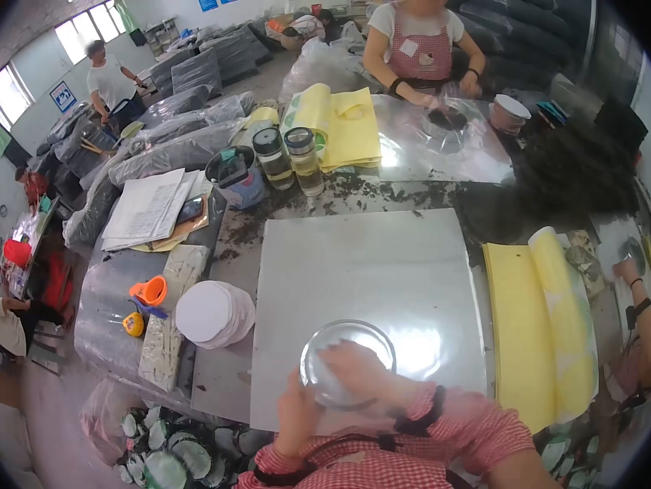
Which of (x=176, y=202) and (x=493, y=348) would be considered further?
(x=176, y=202)

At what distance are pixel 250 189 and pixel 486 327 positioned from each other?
687 mm

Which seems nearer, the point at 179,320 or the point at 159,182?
the point at 179,320

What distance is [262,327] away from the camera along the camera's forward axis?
1.702ft

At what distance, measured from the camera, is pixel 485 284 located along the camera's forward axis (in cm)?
49.9

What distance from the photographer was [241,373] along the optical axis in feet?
1.58

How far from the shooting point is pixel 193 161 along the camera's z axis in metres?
0.79

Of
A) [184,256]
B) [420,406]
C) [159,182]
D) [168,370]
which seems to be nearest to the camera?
[420,406]

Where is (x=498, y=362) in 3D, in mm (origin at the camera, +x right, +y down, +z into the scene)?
(380, 252, 400)

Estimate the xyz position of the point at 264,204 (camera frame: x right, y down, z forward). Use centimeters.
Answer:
(-17.6, -11.7, 70.2)

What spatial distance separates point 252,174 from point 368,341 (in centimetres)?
49.4

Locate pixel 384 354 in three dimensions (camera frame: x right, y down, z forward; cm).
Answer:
(11.8, 21.5, 44.8)

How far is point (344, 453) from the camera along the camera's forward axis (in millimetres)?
333

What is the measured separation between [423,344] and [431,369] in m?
0.06

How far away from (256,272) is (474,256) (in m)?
0.54

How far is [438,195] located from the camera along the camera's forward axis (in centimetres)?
64.5

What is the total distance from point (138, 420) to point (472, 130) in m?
2.20

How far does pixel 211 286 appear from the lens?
0.49 metres

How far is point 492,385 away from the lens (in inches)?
15.15

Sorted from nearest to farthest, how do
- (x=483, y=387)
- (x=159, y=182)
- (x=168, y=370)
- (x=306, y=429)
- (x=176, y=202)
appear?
1. (x=306, y=429)
2. (x=483, y=387)
3. (x=168, y=370)
4. (x=176, y=202)
5. (x=159, y=182)

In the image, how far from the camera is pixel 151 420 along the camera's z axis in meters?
0.78

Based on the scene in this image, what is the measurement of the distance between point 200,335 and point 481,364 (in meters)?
0.60

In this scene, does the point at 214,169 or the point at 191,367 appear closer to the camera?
the point at 191,367
